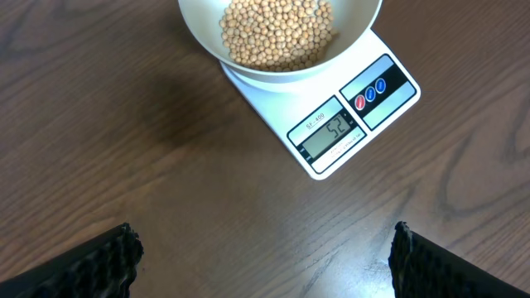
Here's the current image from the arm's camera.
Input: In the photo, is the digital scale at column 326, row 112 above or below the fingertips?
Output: above
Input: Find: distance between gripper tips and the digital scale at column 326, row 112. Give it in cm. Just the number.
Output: 21.4
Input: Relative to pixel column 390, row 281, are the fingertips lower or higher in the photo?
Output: higher
